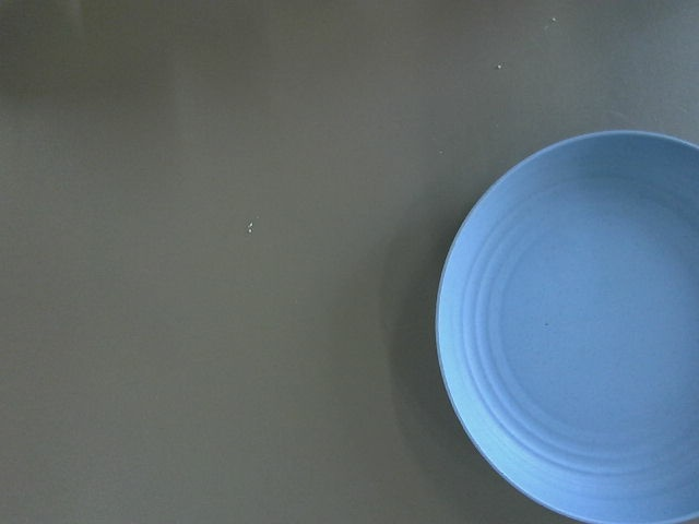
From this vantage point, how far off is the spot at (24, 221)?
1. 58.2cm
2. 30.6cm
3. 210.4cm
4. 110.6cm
2. 30.6cm
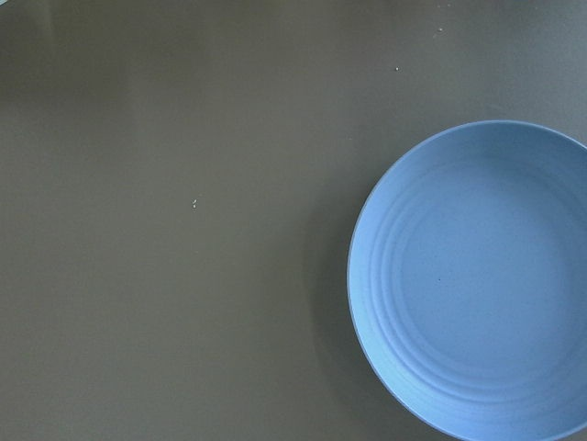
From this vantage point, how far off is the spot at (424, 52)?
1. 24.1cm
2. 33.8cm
2. 33.8cm
